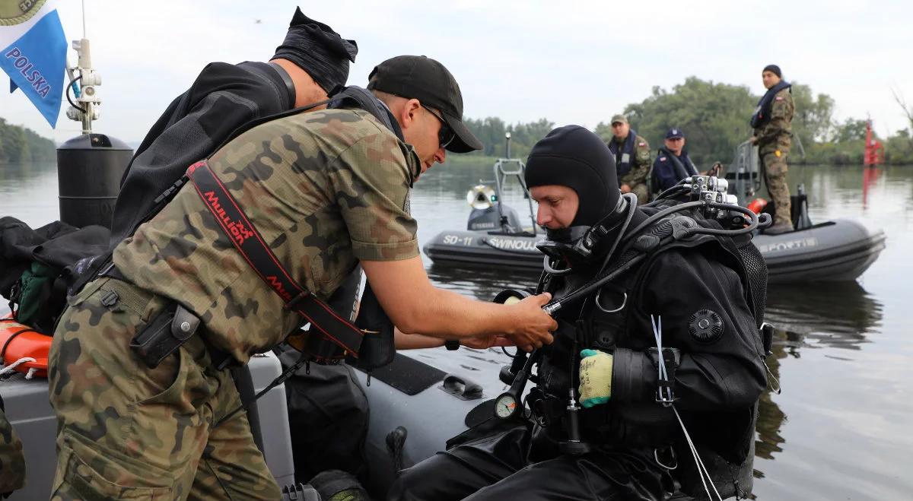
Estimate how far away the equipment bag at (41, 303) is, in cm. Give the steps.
Edges: (52, 267), (25, 325)
Real size ~ 23.8 cm
Size in the image = sqrt((52 - 25)**2 + (325 - 267)**2) = 64 px
Focal length ~ 730 px
Distance from the camera = focal length * real size / size in the image = 730 * 23.8 / 64 = 271.5 cm
